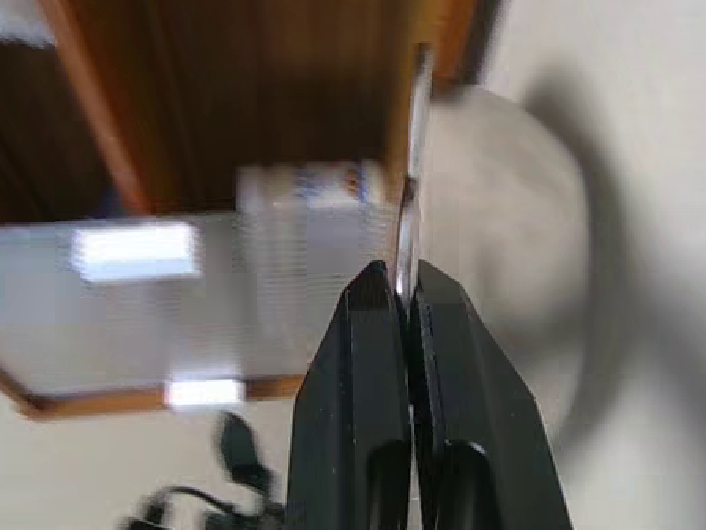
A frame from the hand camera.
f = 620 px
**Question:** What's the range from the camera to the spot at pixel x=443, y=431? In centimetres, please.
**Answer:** 7.2 cm.

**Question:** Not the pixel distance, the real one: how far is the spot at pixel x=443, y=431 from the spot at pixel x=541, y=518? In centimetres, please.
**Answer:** 1.4 cm.

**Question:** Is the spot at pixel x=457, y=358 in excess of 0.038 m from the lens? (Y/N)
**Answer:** Y.

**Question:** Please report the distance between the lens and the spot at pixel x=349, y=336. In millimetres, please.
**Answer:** 84 mm.

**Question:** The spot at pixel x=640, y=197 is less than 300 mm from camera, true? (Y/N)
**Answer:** Y.

